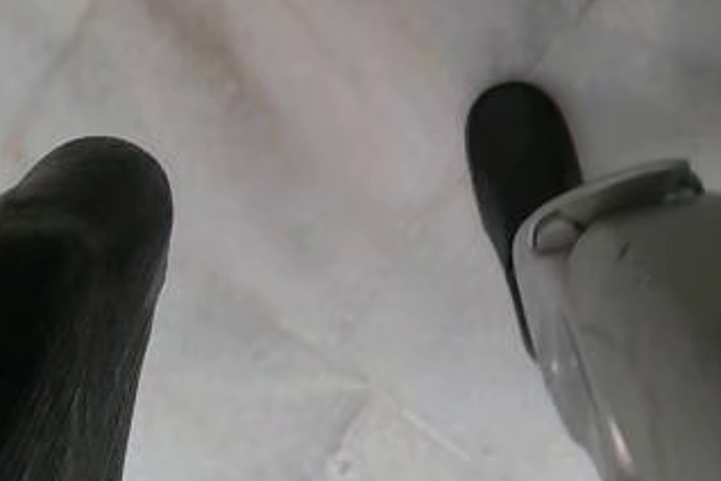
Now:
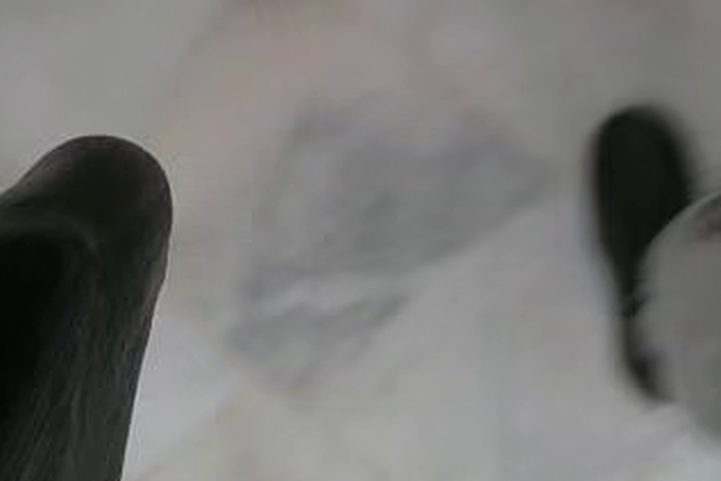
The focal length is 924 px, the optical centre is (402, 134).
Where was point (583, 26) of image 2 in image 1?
[160, 112]
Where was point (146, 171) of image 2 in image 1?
on the gripper
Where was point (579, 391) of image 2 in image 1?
[212, 449]
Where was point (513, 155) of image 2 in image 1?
hidden
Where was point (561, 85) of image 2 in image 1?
hidden
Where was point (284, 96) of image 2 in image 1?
out of view
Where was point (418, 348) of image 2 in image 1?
hidden
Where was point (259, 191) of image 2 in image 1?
out of view
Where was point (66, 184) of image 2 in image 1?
on the gripper
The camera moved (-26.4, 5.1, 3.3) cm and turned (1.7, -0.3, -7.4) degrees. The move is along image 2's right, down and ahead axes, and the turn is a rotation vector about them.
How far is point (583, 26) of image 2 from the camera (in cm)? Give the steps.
Match in image 1: (160, 112)
Lens distortion: small
Corrected for the turn = (160, 112) rotated by (-1.7, 0.3, 7.4) degrees = (168, 109)
Shift in x = 168 - 583 = -415 px
Pixels from centre = 168 - 402 = -234 px
Depth = (focal length × move right - pixels from centre × move ahead) / shift = (924 × (-26.4) - (-234) × 3.3) / (-415) = (-24393.6 - (-772.2)) / (-415) = -23621.4 / (-415) = 56.9 cm
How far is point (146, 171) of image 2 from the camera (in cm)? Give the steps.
Match in image 1: it moves with the camera, so can't triangulate
Depth by eye ≈ 9.5 cm
